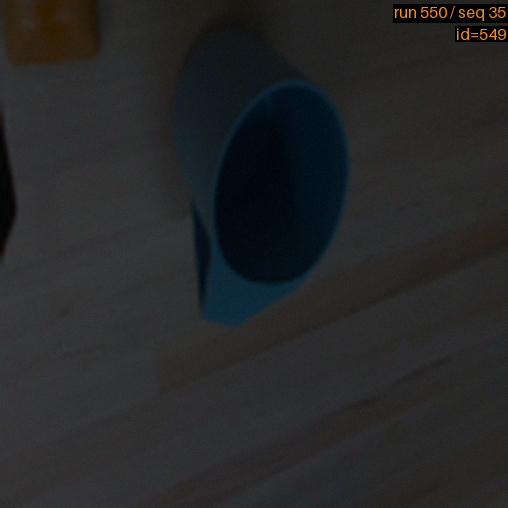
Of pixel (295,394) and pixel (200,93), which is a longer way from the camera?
pixel (295,394)
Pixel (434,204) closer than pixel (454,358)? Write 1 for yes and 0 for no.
1
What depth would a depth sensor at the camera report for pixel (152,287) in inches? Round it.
14
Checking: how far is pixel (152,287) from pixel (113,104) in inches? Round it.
4
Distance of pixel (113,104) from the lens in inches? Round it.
12
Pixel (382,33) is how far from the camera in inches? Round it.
14
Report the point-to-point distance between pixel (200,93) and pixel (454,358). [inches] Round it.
14
